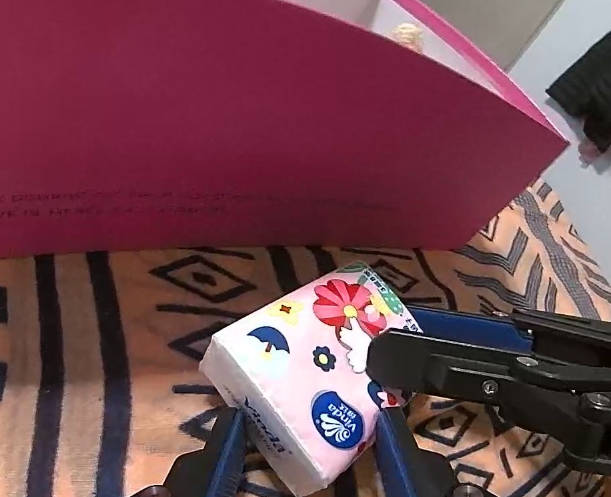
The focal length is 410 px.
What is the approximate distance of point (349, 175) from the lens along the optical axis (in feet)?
0.52

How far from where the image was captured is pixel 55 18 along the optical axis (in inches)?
2.79

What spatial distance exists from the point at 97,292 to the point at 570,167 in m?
1.63

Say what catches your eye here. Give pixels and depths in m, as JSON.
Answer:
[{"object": "floral tissue pack", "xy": [305, 371], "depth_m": 0.114}]

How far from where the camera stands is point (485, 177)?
0.629ft

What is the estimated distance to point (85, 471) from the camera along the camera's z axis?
0.300 ft

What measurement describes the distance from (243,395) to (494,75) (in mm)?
244

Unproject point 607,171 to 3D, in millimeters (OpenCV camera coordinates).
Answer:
(1076, -327, 1178)

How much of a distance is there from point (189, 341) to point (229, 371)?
0.103 feet

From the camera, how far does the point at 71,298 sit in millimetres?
124

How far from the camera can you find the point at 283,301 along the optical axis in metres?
0.13

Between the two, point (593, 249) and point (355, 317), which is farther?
point (593, 249)

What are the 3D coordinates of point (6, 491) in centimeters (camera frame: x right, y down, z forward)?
(-8.4, 6.2, 7.6)

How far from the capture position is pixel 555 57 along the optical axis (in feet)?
4.45

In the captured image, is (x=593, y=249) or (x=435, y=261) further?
(x=593, y=249)

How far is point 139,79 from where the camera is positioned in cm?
9.5

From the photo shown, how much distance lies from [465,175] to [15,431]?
8.07 inches

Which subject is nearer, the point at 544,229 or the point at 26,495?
the point at 26,495
